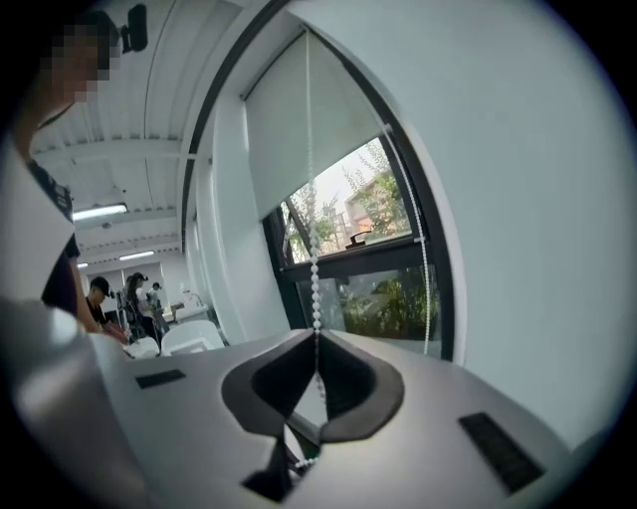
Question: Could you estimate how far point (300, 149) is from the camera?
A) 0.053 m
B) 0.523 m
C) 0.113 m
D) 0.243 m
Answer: B

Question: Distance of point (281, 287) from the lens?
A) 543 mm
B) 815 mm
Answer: B

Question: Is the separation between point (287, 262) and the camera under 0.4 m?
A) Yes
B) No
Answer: B

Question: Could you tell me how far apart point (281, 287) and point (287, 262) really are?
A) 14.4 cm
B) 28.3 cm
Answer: A

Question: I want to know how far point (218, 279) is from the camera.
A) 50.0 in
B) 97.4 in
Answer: A

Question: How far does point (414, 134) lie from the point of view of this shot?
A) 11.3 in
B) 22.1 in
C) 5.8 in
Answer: A

